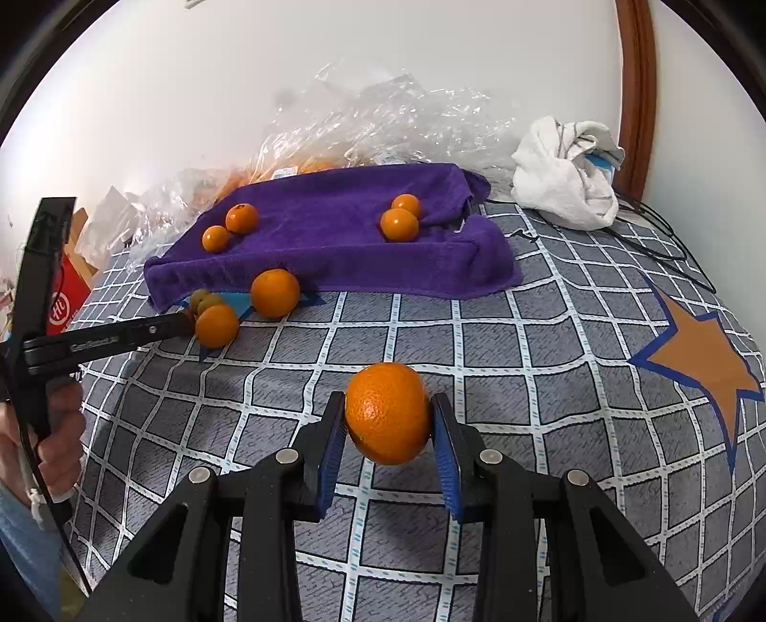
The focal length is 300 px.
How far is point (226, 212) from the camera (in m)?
0.346
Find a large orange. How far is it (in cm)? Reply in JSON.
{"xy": [387, 400], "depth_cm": 10.3}
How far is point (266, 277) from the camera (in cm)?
20.9
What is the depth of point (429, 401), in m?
0.113
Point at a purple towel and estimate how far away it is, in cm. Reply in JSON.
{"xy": [317, 229], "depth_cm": 30.0}
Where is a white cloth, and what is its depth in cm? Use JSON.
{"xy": [554, 178], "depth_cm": 24.1}
